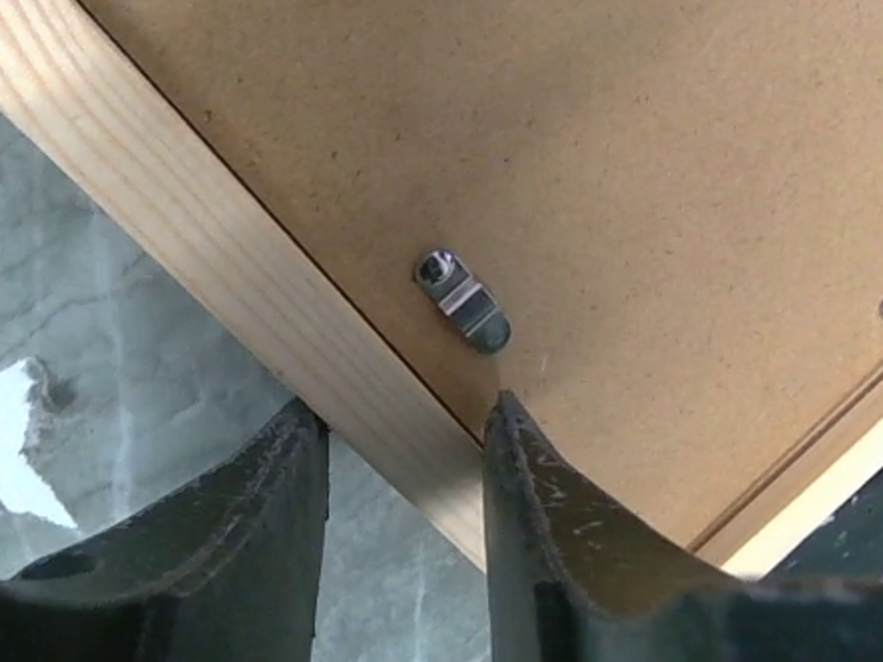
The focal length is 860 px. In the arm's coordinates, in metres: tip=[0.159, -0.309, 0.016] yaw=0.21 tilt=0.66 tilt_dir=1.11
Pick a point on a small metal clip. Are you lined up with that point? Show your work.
Small metal clip: at (467, 304)
Where the gripper would land if lowered vertically: (407, 405)
Gap right in the picture ≈ 0.009 m
Gap up in the picture ≈ 0.019 m
Picture right, in the arm's axes = (cos(yaw), sin(yaw)) = (cos(0.21), sin(0.21)) = (0.978, 0.208)
Picture up, in the arm's axes = (-sin(yaw), cos(yaw)) = (-0.208, 0.978)
Move = gap right * picture right + gap up * picture up = 0.009 * (0.978, 0.208) + 0.019 * (-0.208, 0.978) = (0.005, 0.020) m
Target = tip + move = (0.159, -0.309) + (0.005, 0.020) = (0.164, -0.289) m
Distance to move = sqrt(0.005^2 + 0.020^2) = 0.021 m
Lined up (within 0.02 m)? 0.021 >= 0.02, so no
